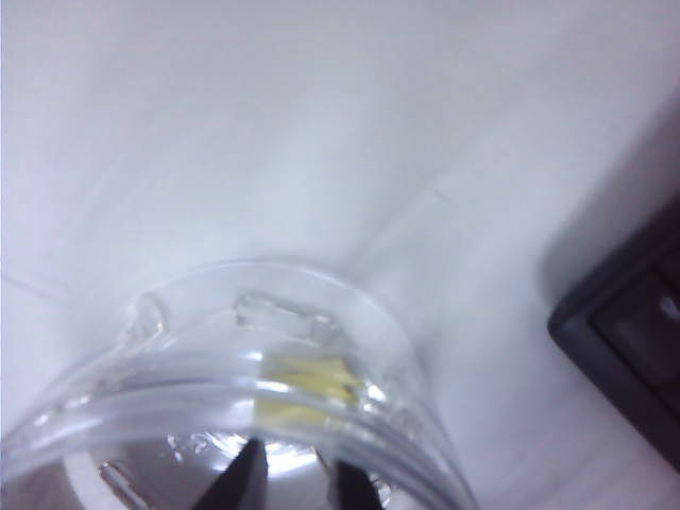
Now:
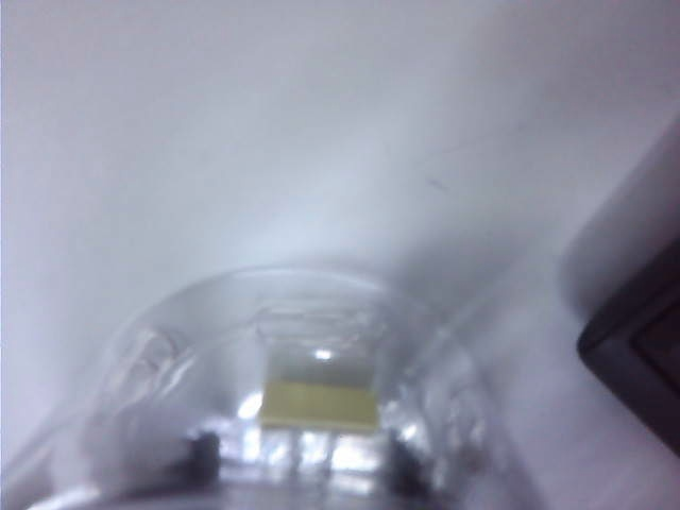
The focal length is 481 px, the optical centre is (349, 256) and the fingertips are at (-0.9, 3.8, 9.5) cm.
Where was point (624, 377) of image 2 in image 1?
[583, 350]
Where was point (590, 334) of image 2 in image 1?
[557, 314]
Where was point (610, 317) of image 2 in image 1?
[573, 300]
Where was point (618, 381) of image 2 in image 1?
[579, 353]
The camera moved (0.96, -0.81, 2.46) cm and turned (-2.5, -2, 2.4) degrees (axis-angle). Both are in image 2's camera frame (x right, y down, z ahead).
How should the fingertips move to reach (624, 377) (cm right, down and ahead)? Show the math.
Match in image 1: (583, 350)
Lens distortion: small
Corrected for the turn = (583, 350) rotated by (2.5, 2, -2.4) degrees = (606, 320)
Disparity in y = 320 - 377 = -57 px
Pixels from centre = 320 - 256 = 64 px
Depth = (focal length × move down - pixels from centre × move ahead) / disparity = (481 × (-0.81) - 64 × 2.46) / (-57) = (-389.61 - 157.44) / (-57) = -547.05 / (-57) = 9.6 cm
Right of the camera = (x - centre x) × depth / focal length = (624 - 349) × 9.6 / 481 = 5.5 cm
Down from the camera = (y - centre y) × depth / focal length = (377 - 256) × 9.6 / 481 = 2.4 cm
Offset = (right, down, depth) - fingertips = (5.5, 2.4, 9.6) - (-0.9, 3.8, 9.5) = (6.4, -1.4, 0.1) cm
Would the fingertips close on that exact spot? no
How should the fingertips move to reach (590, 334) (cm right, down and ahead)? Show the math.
Match in image 1: (557, 314)
Lens distortion: small
Corrected for the turn = (557, 314) rotated by (2.5, 2, -2.4) degrees = (578, 284)
Disparity in y = 284 - 334 = -50 px
Pixels from centre = 284 - 256 = 28 px
Depth = (focal length × move down - pixels from centre × move ahead) / disparity = (481 × (-0.81) - 28 × 2.46) / (-50) = (-389.61 - 68.88) / (-50) = -458.49 / (-50) = 9.2 cm
Right of the camera = (x - centre x) × depth / focal length = (590 - 349) × 9.2 / 481 = 4.6 cm
Down from the camera = (y - centre y) × depth / focal length = (334 - 256) × 9.2 / 481 = 1.5 cm
Offset = (right, down, depth) - fingertips = (4.6, 1.5, 9.2) - (-0.9, 3.8, 9.5) = (5.5, -2.3, -0.3) cm
Would the fingertips close on that exact spot? no
